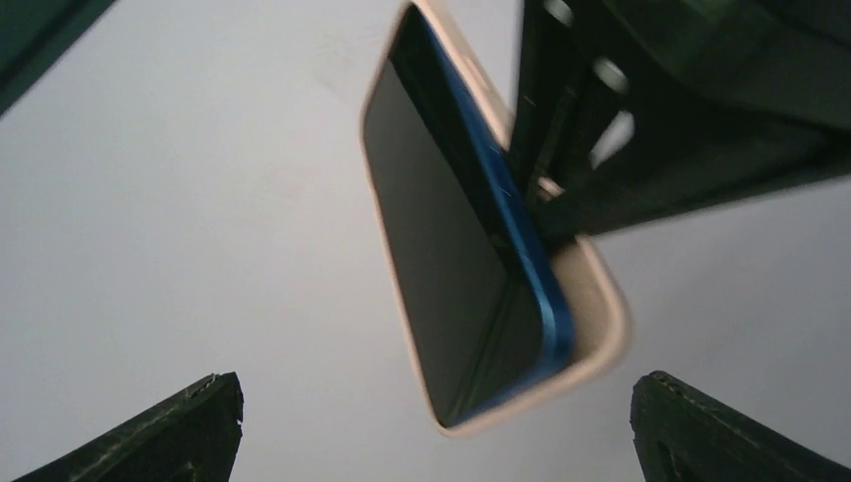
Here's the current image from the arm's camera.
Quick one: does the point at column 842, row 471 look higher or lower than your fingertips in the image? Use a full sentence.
The point at column 842, row 471 is lower in the image.
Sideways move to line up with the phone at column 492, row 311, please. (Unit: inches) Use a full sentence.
Seen from the wrist camera, the phone at column 492, row 311 is offset from the fingertips by 0.6 in to the right.
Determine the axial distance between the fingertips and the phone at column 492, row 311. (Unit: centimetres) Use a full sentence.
Moving straight along its axis, the tool tip reaches the level of the phone at column 492, row 311 after 2.5 cm.
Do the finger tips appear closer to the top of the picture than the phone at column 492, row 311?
No.
